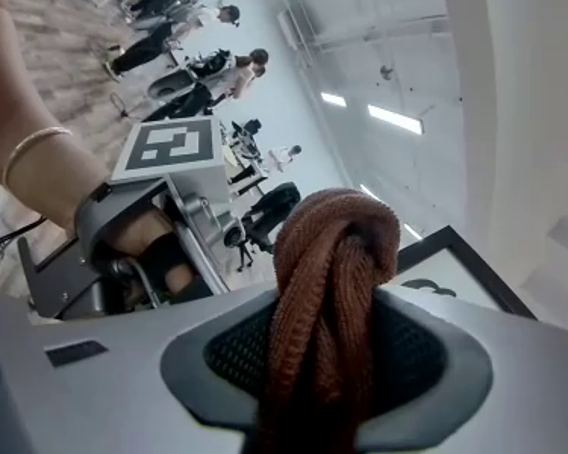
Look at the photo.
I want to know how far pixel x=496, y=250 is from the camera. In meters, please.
1.54 metres from the camera.
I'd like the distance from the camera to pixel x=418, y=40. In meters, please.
2.04 metres or so.
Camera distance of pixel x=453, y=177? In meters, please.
3.35 metres or so.
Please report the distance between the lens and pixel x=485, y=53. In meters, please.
The camera is 0.54 metres from pixel x=485, y=53.
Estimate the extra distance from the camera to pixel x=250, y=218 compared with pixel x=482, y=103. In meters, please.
2.12 metres.
